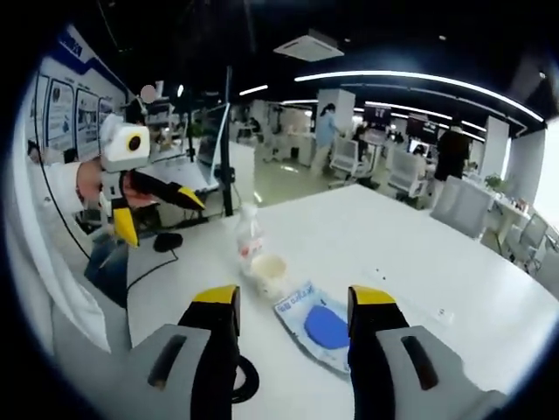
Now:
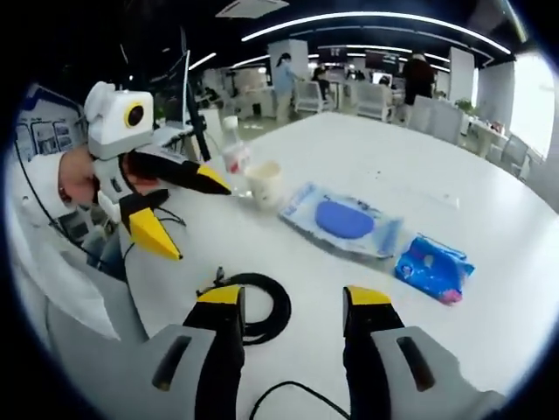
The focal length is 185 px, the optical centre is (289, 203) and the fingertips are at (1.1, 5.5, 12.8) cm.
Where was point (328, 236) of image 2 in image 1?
[309, 342]
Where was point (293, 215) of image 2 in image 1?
[285, 312]
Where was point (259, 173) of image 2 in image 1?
[264, 271]
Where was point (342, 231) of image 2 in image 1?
[323, 340]
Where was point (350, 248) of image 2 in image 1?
[322, 359]
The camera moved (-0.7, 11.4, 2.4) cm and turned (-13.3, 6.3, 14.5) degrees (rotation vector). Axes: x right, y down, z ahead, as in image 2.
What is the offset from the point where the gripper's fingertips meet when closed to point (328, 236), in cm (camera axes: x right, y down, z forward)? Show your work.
In image 1: (309, 342)
Lens distortion: too large to triangulate
Depth by eye ≈ 28.6 cm
Right of the camera ≈ 6.2 cm
Down from the camera ≈ 5.2 cm
Offset = (right, down, depth) - fingertips = (6.2, 5.2, 28.6) - (1.1, 5.5, 12.8) = (5.1, -0.3, 15.8) cm
Between the fingers? no
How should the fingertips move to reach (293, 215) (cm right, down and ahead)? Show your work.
In image 1: (285, 312)
Lens distortion: too large to triangulate
Depth by eye ≈ 33.5 cm
Right of the camera = (x - centre x) * depth / focal length = (293 - 289) * 33.5 / 185 = 0.7 cm
Down from the camera = (y - centre y) * depth / focal length = (215 - 203) * 33.5 / 185 = 2.2 cm
Offset = (right, down, depth) - fingertips = (0.7, 2.2, 33.5) - (1.1, 5.5, 12.8) = (-0.4, -3.3, 20.7) cm
Between the fingers? no
